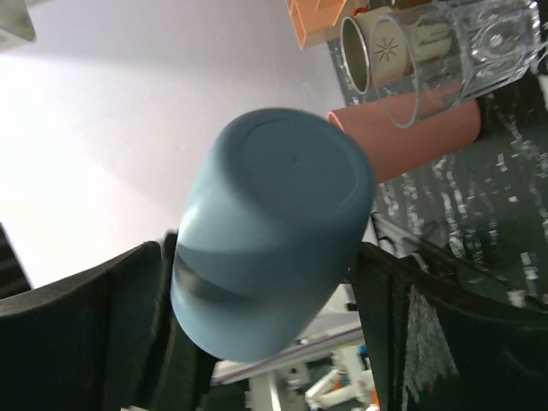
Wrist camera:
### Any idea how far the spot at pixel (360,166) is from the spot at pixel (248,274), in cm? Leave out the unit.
5.1

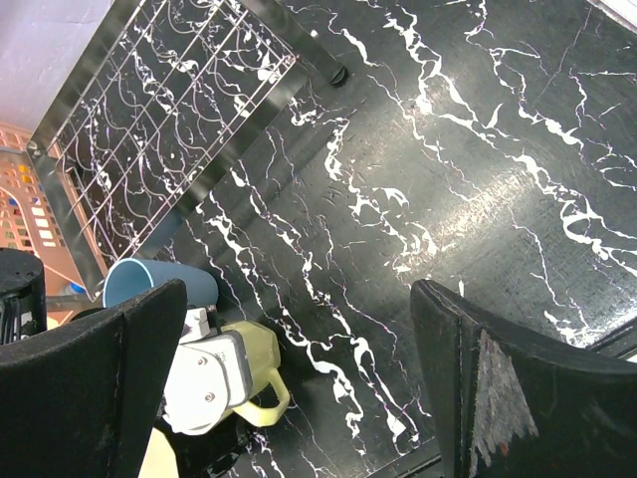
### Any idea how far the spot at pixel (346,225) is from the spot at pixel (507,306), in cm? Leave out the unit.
16.3

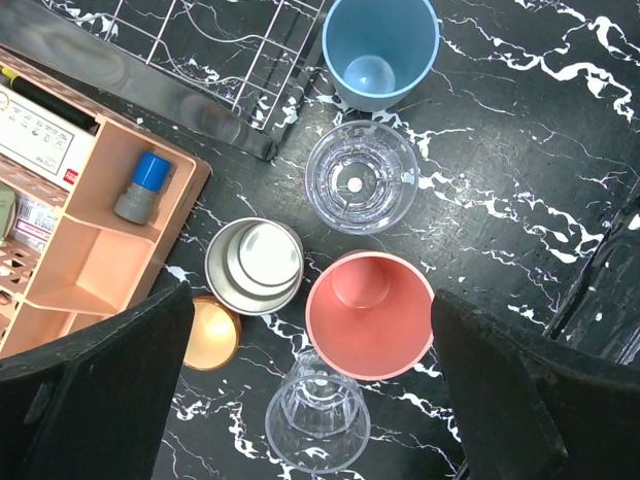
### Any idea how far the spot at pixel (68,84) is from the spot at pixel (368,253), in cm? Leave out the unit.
34.3

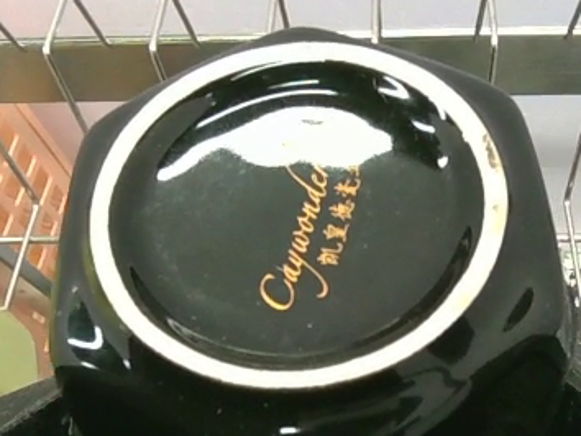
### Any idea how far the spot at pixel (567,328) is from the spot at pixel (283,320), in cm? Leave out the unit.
4.2

